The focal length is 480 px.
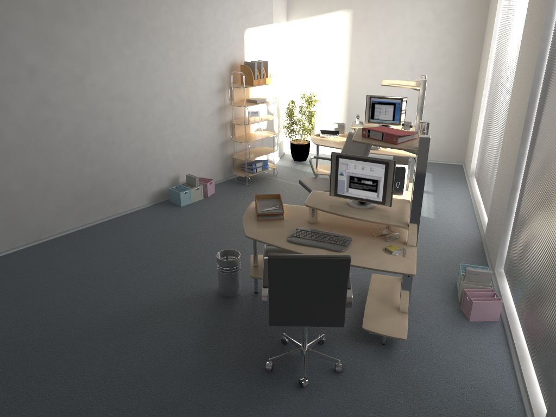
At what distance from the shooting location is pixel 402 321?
3726 mm

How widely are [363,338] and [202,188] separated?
3368 mm

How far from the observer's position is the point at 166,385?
3.29 metres

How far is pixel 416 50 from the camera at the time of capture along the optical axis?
7.38 metres

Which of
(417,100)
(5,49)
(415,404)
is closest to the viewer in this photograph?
(415,404)

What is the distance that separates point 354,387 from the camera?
3274 mm

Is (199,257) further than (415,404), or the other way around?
(199,257)

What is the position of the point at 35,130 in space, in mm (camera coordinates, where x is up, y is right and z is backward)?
(799, -2491, -4936)

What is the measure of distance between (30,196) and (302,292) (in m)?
3.53

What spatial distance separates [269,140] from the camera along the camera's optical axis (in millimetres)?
7627

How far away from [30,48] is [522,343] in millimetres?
5087

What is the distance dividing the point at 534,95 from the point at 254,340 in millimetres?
3016

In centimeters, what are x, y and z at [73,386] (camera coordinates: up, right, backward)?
(-121, -140, -329)

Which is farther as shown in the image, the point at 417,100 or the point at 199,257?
the point at 417,100

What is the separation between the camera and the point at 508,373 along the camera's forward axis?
3.39 meters

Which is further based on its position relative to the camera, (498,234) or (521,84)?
(498,234)

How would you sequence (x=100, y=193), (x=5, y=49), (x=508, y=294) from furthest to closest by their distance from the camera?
(x=100, y=193) > (x=5, y=49) > (x=508, y=294)

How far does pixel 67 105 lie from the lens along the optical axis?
201 inches

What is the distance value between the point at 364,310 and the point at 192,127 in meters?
3.57

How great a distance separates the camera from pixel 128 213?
5998mm

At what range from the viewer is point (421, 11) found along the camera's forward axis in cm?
717

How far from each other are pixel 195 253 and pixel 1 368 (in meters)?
2.05

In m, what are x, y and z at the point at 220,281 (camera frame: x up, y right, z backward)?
(-0.65, -0.51, -4.26)
